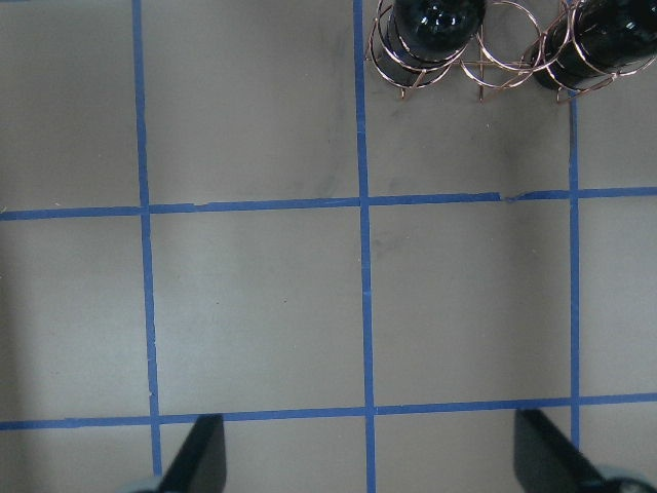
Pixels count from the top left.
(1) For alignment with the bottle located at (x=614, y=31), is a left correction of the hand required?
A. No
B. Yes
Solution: A.
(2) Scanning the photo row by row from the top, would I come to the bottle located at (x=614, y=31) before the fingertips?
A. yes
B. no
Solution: A.
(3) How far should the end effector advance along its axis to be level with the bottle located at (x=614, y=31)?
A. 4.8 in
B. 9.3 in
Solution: B.
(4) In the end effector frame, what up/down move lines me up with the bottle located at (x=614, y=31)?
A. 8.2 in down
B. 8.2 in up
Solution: B.
